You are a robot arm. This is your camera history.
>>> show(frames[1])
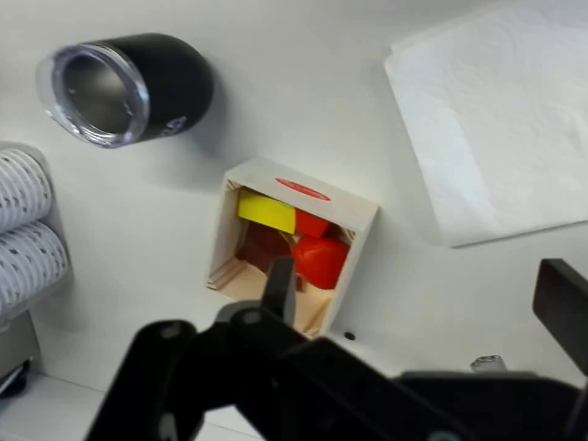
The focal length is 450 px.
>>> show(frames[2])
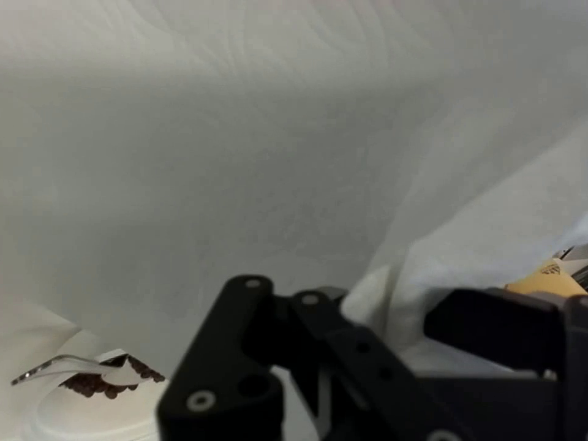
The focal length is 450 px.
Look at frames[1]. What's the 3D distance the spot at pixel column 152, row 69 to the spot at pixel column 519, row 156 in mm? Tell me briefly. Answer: About 298 mm apart.
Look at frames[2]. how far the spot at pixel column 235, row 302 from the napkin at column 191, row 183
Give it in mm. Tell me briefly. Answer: It comes to 137 mm.
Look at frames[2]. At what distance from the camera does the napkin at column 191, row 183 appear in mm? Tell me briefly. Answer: I'd say 247 mm.
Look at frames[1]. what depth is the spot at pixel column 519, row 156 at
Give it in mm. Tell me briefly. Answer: It's 352 mm away.
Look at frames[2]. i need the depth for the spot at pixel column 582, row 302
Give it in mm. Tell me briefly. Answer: 109 mm or so.
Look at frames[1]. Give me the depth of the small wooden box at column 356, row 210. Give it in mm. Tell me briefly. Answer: 399 mm, roughly.
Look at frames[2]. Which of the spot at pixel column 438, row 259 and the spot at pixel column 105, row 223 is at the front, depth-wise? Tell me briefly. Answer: The spot at pixel column 438, row 259 is closest.
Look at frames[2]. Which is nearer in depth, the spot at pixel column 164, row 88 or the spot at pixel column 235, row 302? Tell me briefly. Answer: Closer: the spot at pixel column 235, row 302
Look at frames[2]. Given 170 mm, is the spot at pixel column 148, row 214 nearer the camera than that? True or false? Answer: false
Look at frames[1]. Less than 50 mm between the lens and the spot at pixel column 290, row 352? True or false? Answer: false
